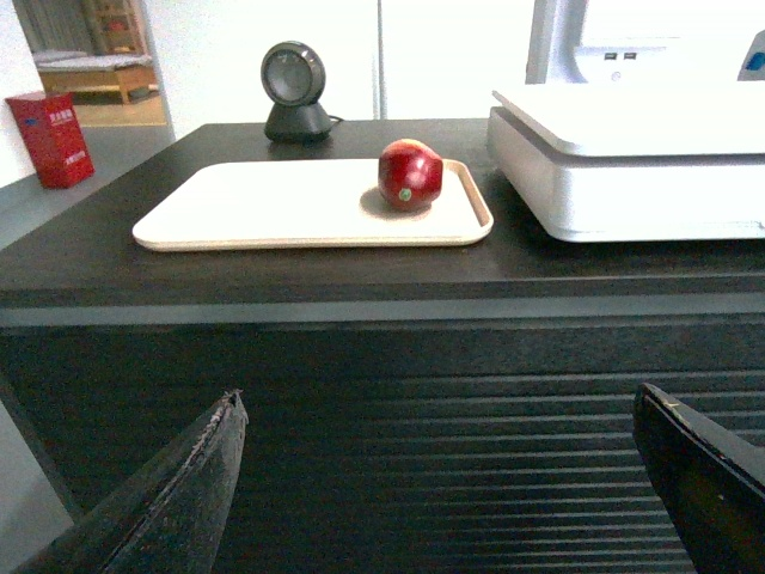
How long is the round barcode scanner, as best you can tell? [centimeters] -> 13.3
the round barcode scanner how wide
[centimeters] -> 8.4
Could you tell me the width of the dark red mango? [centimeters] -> 5.9
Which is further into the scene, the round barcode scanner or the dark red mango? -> round barcode scanner
